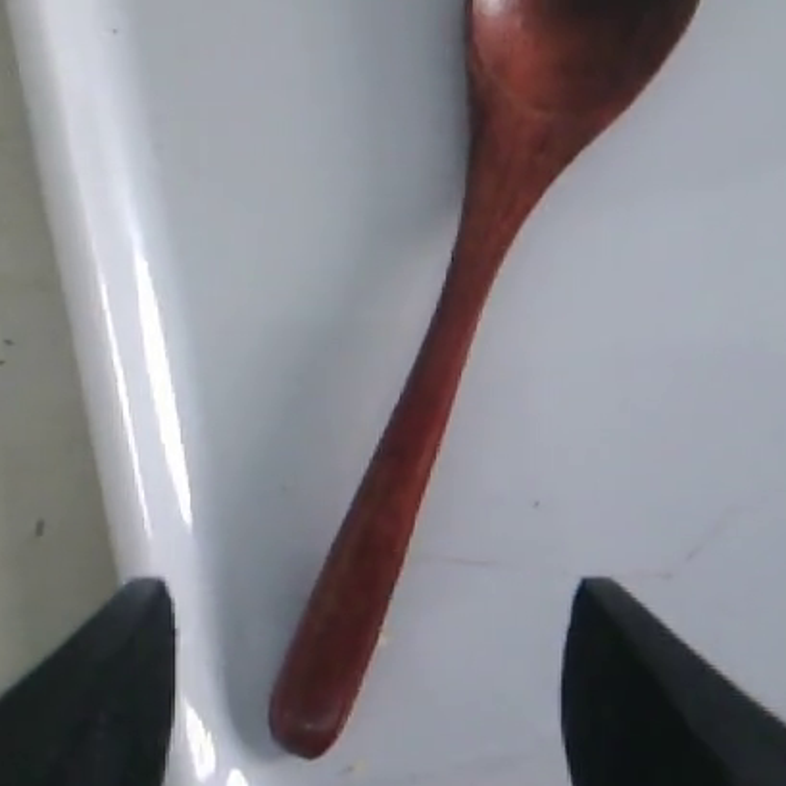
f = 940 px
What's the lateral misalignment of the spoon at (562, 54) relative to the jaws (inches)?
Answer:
Right 1.4 inches.
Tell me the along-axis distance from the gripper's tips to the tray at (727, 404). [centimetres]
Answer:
7.8 centimetres.
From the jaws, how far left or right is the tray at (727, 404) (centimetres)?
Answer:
Right 7.2 centimetres.
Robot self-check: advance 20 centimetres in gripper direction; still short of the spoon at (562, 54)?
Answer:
No.
